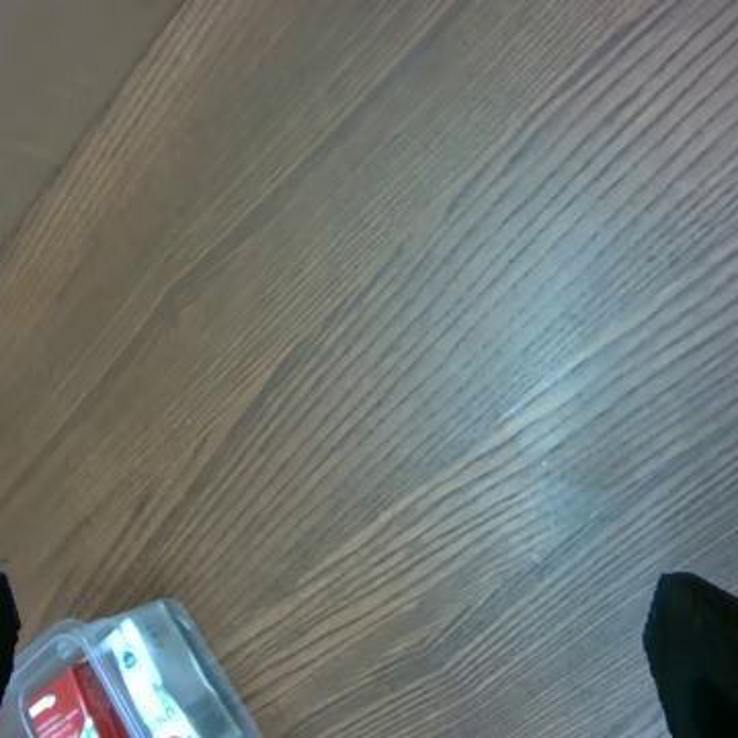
<question>Which way, up or down in the wrist camera picture, should the jaws move so they point straight at the red box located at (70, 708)?</question>
<answer>down</answer>
<question>What forward advance puts the fingertips level with the red box? Give it in millimetres. Leave out the unit.</question>
<answer>228</answer>
